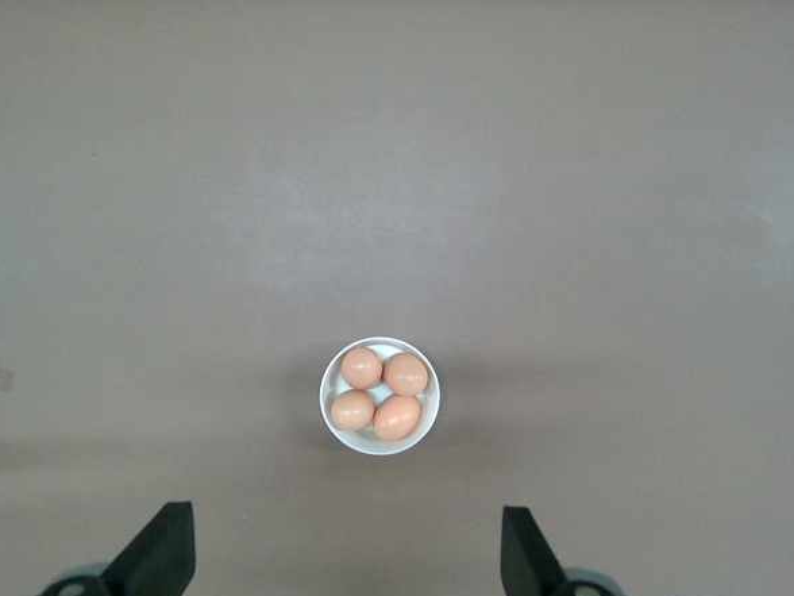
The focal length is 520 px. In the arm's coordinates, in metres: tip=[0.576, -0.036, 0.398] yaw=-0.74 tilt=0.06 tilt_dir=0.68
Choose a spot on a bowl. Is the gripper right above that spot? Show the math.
Bowl: pixel (334, 384)
Going straight down, the gripper lands at: (369, 366)
Error right in the picture: about -0.037 m
Error up in the picture: about -0.022 m
Picture right, in the arm's axes = (cos(yaw), sin(yaw)) = (cos(-0.74), sin(-0.74)) = (0.738, -0.674)
Picture up, in the arm's axes = (-sin(yaw), cos(yaw)) = (0.674, 0.738)
Move = error right * picture right + error up * picture up = -0.037 * (0.738, -0.674) + (-0.022) * (0.674, 0.738) = (-0.042, 0.009) m
New position = tip + move = (0.576, -0.036) + (-0.042, 0.009) = (0.534, -0.027) m
Length of the move = sqrt((-0.042)^2 + 0.009^2) = 0.043 m
Lined up (within 0.02 m)? 0.043 >= 0.02, so no
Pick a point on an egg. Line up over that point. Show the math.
Egg: pixel (397, 418)
Going straight down, the gripper lands at: (369, 366)
Error right in the picture: about 0.027 m
Error up in the picture: about -0.052 m
Picture right, in the arm's axes = (cos(yaw), sin(yaw)) = (cos(-0.74), sin(-0.74)) = (0.738, -0.674)
Picture up, in the arm's axes = (-sin(yaw), cos(yaw)) = (0.674, 0.738)
Move = error right * picture right + error up * picture up = 0.027 * (0.738, -0.674) + (-0.052) * (0.674, 0.738) = (-0.015, -0.057) m
New position = tip + move = (0.576, -0.036) + (-0.015, -0.057) = (0.561, -0.093) m
Length of the move = sqrt((-0.015)^2 + (-0.057)^2) = 0.059 m
Lined up before the move (within 0.02 m)? 0.059 >= 0.02, so no
